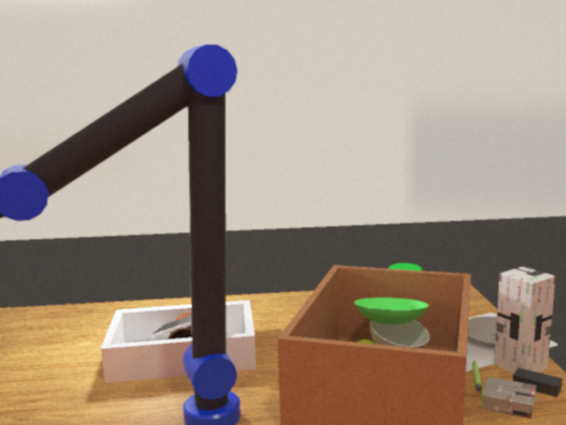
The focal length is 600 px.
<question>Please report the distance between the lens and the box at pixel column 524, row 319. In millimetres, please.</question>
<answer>Approx. 1130 millimetres</answer>
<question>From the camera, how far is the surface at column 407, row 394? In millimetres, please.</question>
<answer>Approx. 928 millimetres</answer>
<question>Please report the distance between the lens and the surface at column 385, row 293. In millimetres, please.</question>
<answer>Approx. 1310 millimetres</answer>
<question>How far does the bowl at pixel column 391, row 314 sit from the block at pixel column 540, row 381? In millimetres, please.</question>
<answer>Approx. 304 millimetres</answer>
